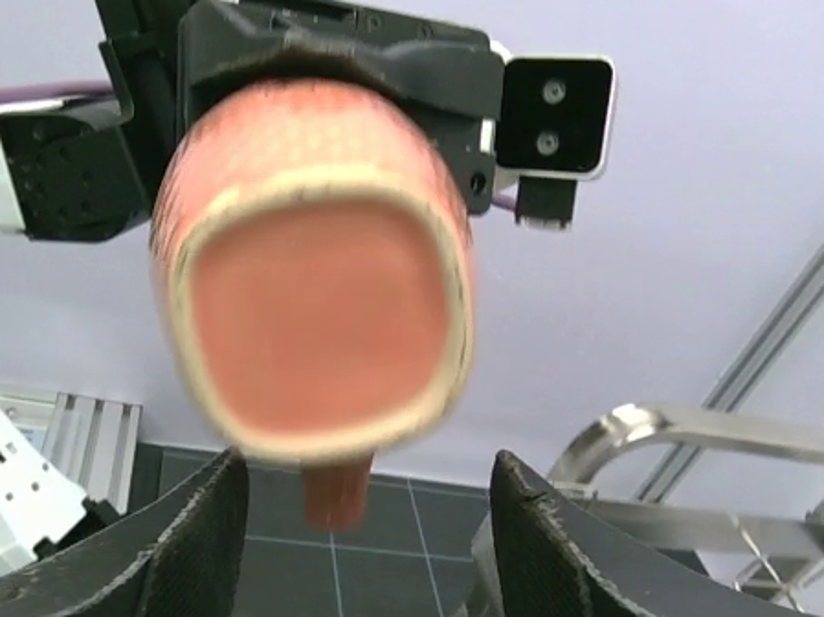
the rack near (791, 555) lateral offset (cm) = right 23.3
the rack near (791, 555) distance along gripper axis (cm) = 10.3
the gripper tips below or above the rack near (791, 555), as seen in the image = above
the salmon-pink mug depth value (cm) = 9.8
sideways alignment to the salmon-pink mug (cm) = left 0.7
